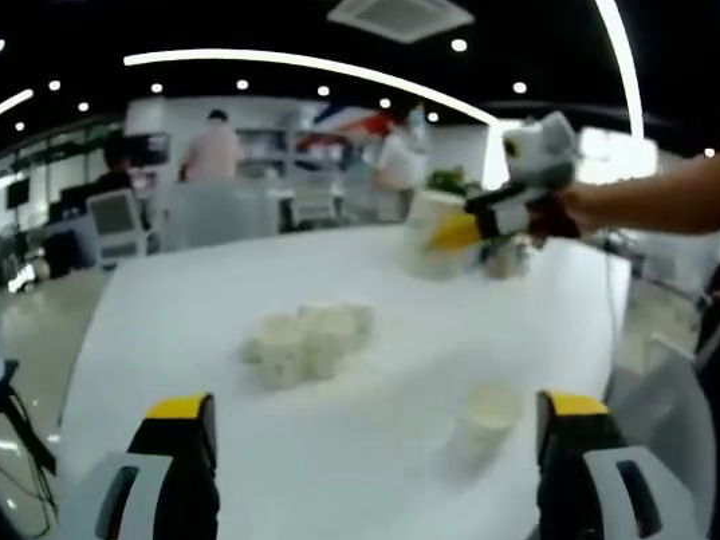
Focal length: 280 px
Comparing how far the white table at (205, 382) and the point at (518, 204) are from the camera, the nearer is the point at (518, 204).
The cup at (428, 235) sits 274 mm from the camera.
The point at (204, 252) appears at a camera distance of 931 mm.
The range from the camera to the point at (527, 260) is 813 mm.
Measured from the camera, the point at (339, 336) is 364 mm away.
In the real scene, the cup at (428, 235) and the white table at (205, 382) are separated by 361 mm, point to point.
Looking through the camera, the point at (325, 126) is about 5210 mm away.
